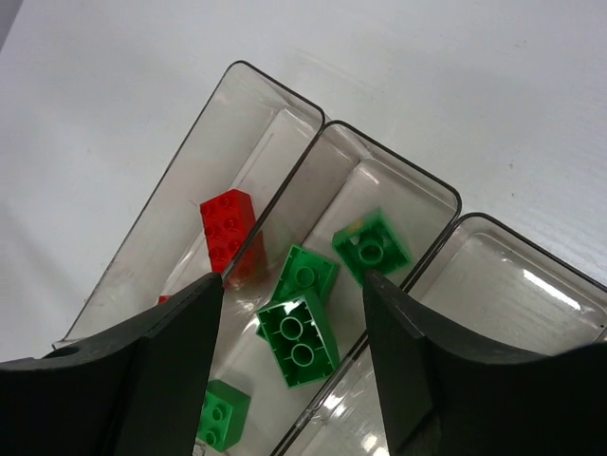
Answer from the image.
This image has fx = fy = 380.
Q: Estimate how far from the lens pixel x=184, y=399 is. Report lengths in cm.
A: around 10.2 cm
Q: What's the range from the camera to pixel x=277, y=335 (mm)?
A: around 217 mm
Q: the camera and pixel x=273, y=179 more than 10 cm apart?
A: yes
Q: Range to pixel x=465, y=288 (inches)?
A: around 8.1 in
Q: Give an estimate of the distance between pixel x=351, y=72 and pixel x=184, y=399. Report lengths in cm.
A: around 22.3 cm
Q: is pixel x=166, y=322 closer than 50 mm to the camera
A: no
